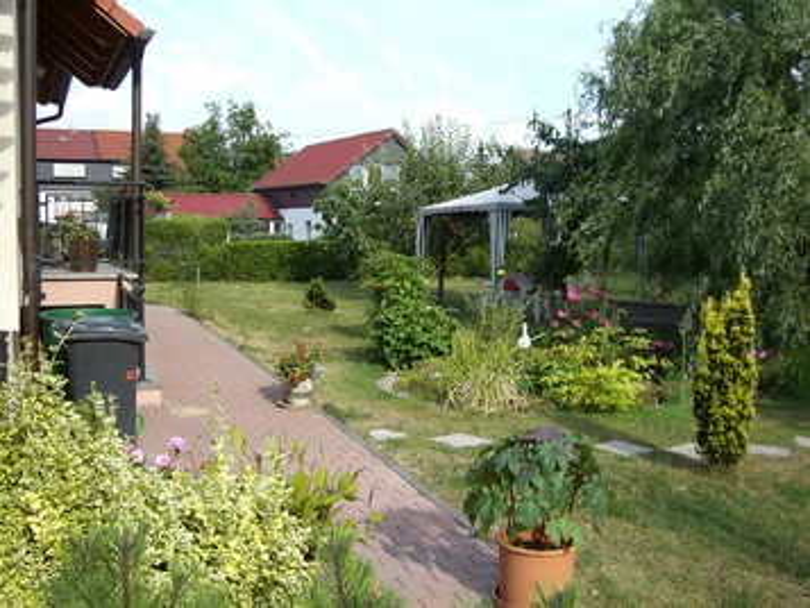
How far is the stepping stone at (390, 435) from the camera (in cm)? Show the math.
Endpoints: (368, 434), (406, 434)
Real size ≈ 33.8 cm
Size in pixels = 406 - 368 = 38 px
Focal length ≈ 890 px
Depth = focal length · real size / size in pixels = 890 · 33.8 / 38 = 791.6 cm
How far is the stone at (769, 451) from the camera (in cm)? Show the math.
Endpoints: (747, 448), (792, 453)
Real size ≈ 38.4 cm
Size in pixels = √((792 - 747)² + (453 - 448)²) = 45 px
Depth = focal length · real size / size in pixels = 890 · 38.4 / 45 = 759.5 cm
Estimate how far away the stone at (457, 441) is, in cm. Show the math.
Endpoints: (431, 440), (490, 440)
Real size ≈ 44.0 cm
Size in pixels = 490 - 431 = 59 px
Depth = focal length · real size / size in pixels = 890 · 44.0 / 59 = 663.7 cm
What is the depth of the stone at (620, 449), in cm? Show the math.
Endpoints: (596, 445), (651, 450)
Real size ≈ 47.8 cm
Size in pixels = √((651 - 596)² + (450 - 445)²) = 55 px
Depth = focal length · real size / size in pixels = 890 · 47.8 / 55 = 773.5 cm
